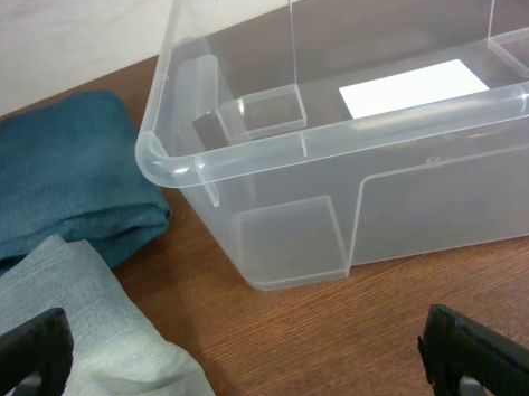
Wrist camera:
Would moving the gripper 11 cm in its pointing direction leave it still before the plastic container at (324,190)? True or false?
False.
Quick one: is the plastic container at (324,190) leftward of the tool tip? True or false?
False.
